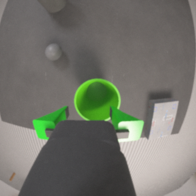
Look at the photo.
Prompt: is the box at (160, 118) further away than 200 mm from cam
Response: Yes.

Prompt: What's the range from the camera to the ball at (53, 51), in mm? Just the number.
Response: 197

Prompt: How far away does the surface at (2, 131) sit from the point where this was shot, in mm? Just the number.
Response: 1085

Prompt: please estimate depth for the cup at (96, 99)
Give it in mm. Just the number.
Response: 270

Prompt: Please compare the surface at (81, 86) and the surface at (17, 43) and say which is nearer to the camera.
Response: surface at (81, 86)

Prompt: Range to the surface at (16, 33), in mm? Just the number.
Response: 204

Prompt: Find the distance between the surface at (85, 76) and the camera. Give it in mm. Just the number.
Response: 256

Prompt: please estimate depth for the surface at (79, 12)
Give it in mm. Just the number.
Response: 204

